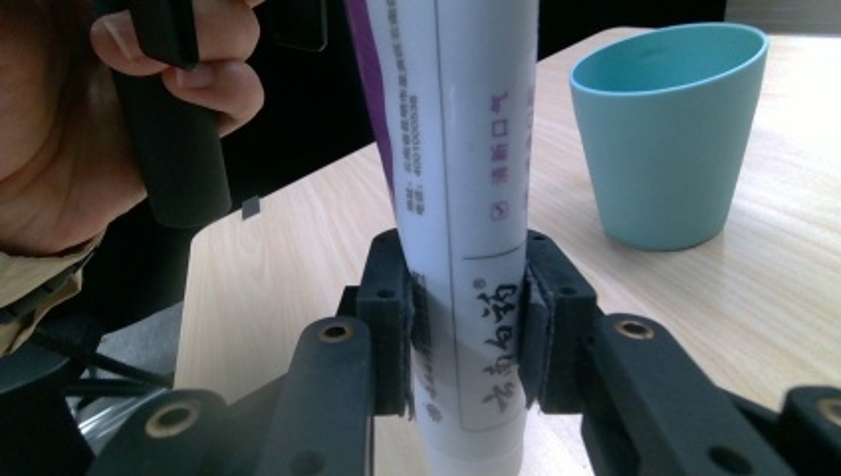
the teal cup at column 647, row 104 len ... 12 centimetres.
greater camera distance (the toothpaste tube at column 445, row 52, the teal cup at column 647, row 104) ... The teal cup.
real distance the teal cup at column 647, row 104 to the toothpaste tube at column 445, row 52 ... 17 centimetres.
